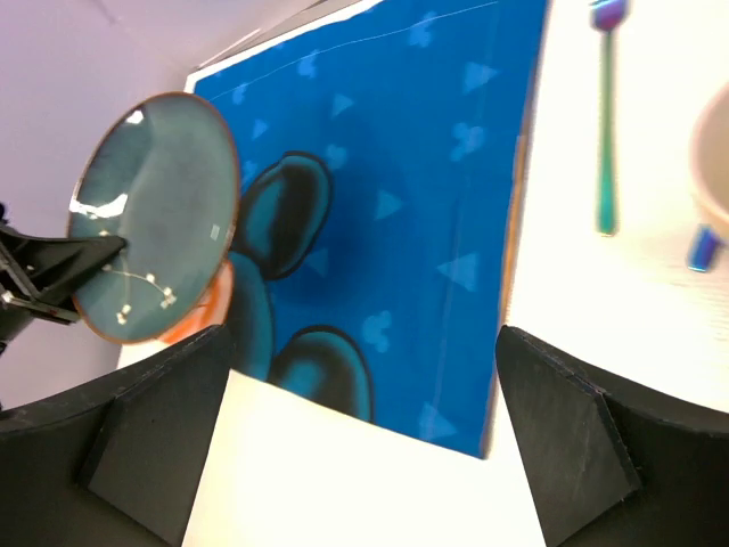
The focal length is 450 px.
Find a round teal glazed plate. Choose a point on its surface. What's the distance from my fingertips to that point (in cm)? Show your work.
Where the fingertips would meet: at (360, 334), depth ≈ 14.9 cm
Round teal glazed plate: at (157, 187), depth ≈ 39.6 cm
Ahead = object depth − fingertip depth = 39.6 − 14.9 = 24.7 cm
Right of the fingertips ≈ -18.0 cm
Down from the fingertips ≈ -9.5 cm
Distance = √(ahead² + right² + down²) = √(24.7² + (-18.0)² + (-9.5)²) = 32.0 cm
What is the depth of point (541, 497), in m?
0.110
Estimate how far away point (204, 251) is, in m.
0.349
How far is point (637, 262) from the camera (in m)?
0.273
